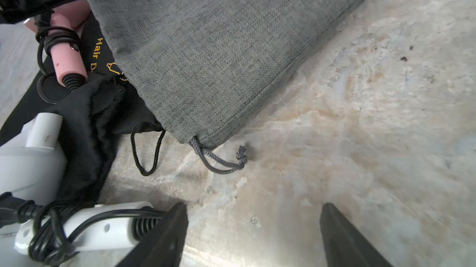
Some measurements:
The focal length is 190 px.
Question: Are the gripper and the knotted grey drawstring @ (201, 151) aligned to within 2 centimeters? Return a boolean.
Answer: False

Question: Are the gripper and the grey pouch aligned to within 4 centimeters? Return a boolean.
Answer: False

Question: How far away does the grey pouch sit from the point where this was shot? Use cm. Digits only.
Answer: 15.8

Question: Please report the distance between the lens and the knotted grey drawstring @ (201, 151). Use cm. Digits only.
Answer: 14.9

